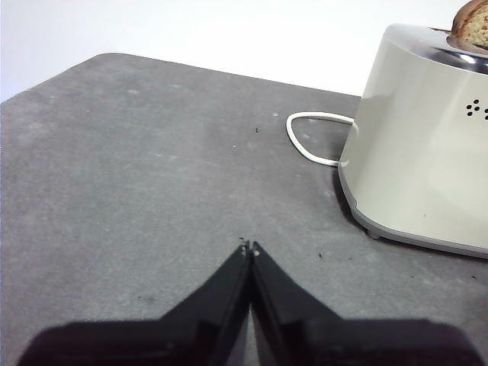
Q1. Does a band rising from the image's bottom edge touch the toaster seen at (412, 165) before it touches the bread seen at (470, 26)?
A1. yes

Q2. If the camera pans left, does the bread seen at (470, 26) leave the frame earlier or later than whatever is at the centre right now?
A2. earlier

